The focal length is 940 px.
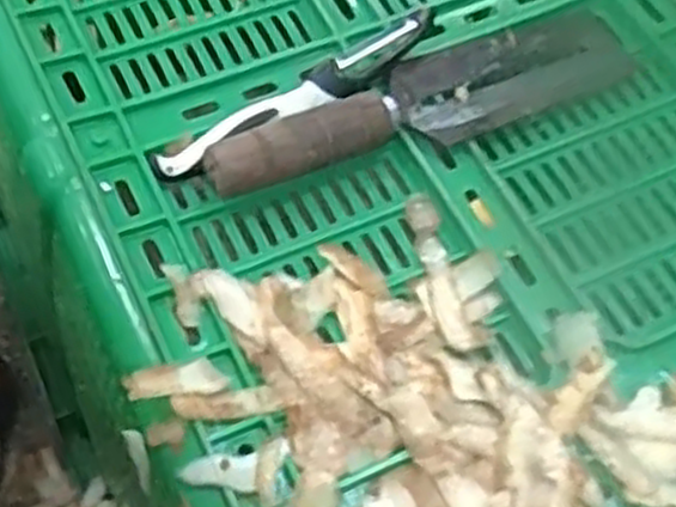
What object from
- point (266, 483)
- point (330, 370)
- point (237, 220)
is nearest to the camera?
point (266, 483)

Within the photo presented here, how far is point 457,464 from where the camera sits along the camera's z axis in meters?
0.404

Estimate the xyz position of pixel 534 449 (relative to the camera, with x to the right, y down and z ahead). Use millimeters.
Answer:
(83, 84, 406)

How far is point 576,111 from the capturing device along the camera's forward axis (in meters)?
0.517

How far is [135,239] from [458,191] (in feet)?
0.544

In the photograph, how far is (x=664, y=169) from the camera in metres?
0.506

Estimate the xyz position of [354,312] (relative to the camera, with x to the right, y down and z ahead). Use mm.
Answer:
(8, 28, 446)

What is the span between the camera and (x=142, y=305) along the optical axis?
1.424ft

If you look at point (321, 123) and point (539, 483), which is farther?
point (321, 123)

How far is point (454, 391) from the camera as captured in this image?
424 mm

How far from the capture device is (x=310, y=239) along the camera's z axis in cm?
47.0

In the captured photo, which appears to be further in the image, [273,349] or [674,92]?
[674,92]

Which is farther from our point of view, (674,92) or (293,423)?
(674,92)

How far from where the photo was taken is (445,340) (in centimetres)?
44.5

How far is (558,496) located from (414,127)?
0.650 feet

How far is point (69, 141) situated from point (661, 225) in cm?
30.5

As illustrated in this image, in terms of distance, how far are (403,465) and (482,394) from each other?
0.159ft

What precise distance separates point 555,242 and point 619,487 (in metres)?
0.130

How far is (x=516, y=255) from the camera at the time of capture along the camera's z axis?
47.4 cm

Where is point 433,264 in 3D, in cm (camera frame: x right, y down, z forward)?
(4.6, 0.6, 45.7)

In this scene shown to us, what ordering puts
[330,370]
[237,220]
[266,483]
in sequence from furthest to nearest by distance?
[237,220]
[330,370]
[266,483]

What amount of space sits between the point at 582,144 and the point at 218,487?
10.52 inches

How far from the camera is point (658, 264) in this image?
47.9cm
